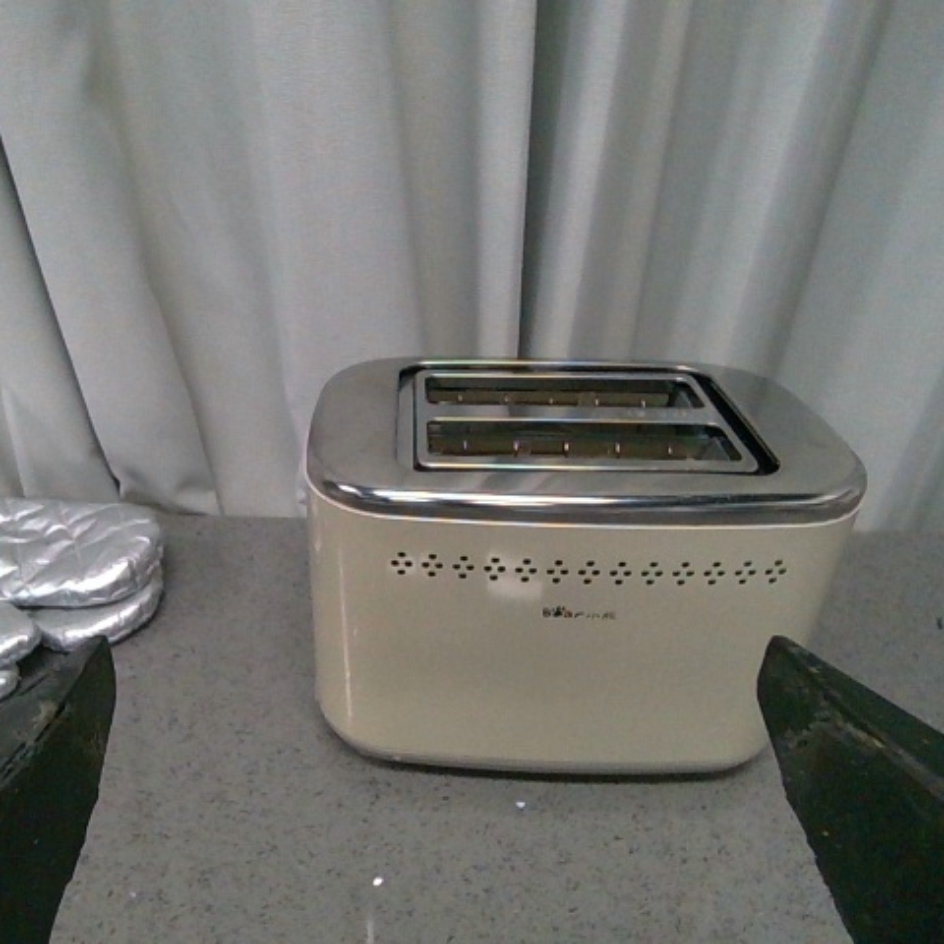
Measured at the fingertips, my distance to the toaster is 24.4 cm.
